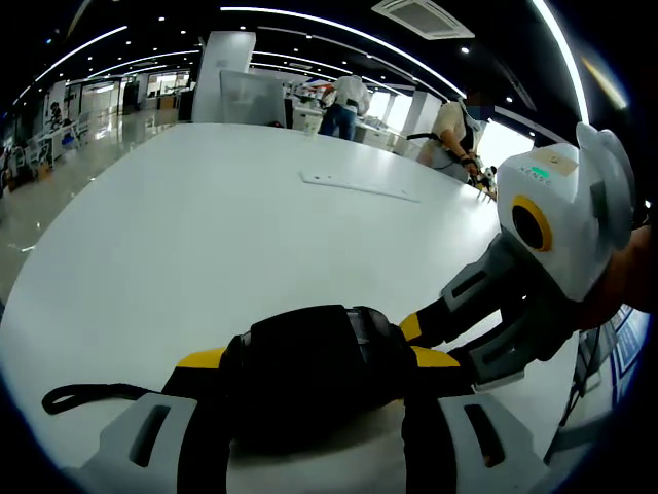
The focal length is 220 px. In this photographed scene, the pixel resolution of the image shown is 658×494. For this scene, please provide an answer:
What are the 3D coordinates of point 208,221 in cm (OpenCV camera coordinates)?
(-14.0, -3.4, 23.8)

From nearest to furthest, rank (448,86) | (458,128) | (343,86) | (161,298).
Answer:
1. (161,298)
2. (458,128)
3. (343,86)
4. (448,86)

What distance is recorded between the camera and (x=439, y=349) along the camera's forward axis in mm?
179

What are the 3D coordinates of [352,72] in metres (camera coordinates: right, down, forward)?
(0.853, -5.210, 4.788)

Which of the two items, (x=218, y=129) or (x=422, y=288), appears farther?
(x=218, y=129)

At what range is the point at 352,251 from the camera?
26.8 cm

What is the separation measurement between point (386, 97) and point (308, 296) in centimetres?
715.6

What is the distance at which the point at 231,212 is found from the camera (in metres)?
0.266

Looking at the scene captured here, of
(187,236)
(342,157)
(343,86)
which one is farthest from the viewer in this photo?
(343,86)

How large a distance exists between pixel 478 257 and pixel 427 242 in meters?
0.151

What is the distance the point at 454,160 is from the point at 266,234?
1.497 meters

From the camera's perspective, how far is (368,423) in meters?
0.116

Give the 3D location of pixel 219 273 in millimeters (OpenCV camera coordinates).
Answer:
(-97, 22, 187)

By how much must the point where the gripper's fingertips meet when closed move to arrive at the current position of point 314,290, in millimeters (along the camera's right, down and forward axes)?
(-12, -20, 88)

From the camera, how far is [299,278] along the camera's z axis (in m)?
0.210

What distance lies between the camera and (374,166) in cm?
67.5

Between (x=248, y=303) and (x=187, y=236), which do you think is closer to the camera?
(x=248, y=303)

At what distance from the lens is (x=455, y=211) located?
0.575 metres

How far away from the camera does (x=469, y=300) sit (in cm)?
11.0

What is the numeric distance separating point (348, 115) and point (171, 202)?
8.884 ft

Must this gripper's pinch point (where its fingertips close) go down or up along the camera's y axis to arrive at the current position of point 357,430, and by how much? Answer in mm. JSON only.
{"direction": "down", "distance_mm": 66}

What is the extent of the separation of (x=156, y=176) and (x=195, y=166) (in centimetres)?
8.6

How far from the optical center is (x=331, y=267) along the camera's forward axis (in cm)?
23.6

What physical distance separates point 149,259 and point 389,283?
0.860ft

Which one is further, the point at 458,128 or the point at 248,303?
the point at 458,128

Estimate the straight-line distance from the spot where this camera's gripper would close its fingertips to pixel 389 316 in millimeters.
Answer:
105

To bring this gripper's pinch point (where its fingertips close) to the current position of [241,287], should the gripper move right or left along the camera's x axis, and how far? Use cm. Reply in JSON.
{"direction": "left", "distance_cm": 7.7}
